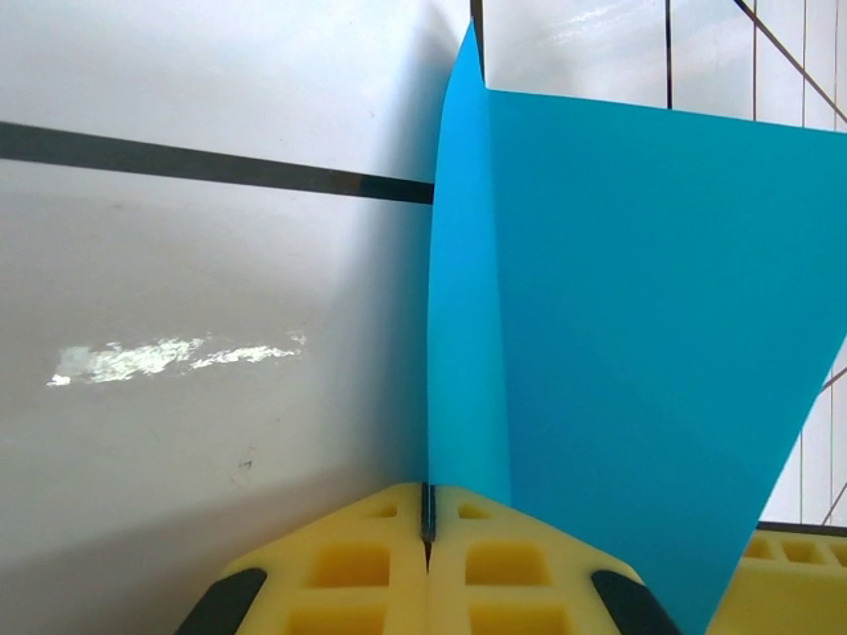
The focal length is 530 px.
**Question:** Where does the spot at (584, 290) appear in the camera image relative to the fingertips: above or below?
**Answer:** above

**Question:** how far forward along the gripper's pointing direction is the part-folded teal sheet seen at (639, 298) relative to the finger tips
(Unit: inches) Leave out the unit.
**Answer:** 1.0

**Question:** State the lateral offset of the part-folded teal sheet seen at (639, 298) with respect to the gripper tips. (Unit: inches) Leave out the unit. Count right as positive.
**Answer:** 1.6

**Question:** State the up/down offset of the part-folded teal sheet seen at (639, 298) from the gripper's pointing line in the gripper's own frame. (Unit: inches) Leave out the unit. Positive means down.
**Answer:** -1.2

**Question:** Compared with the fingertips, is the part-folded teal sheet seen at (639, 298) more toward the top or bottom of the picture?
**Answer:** top

